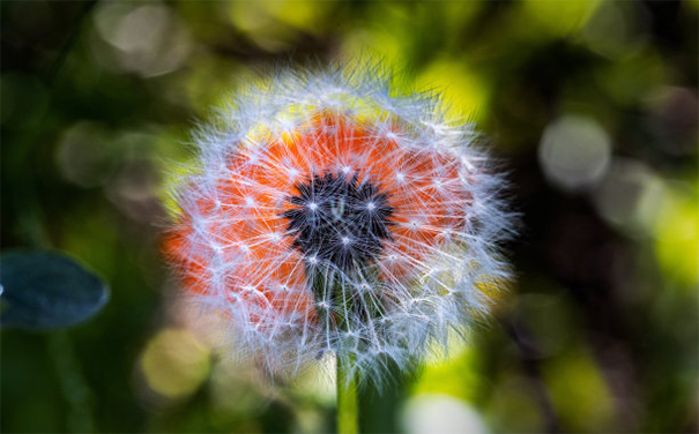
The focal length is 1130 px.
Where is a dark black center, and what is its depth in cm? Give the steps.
Position in the image: (339, 221)
Edges: (285, 211), (389, 232)
Span in pixels = √((389 − 285)² + (232 − 211)²) = 106 px
Real span ≈ 1.4 cm
Depth = focal length × real span / span in pixels = 1130 × 1.4 / 106 = 14.9 cm
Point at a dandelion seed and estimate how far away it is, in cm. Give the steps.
Position in the image: (339, 222)
Edges: (179, 208), (502, 239)
Span in pixels = √((502 − 179)² + (239 − 208)²) = 324 px
Real span ≈ 4.4 cm
Depth = focal length × real span / span in pixels = 1130 × 4.4 / 324 = 15.3 cm
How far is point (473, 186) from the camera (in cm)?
16.0
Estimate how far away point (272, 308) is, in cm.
15.1
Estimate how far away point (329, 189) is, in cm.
14.8
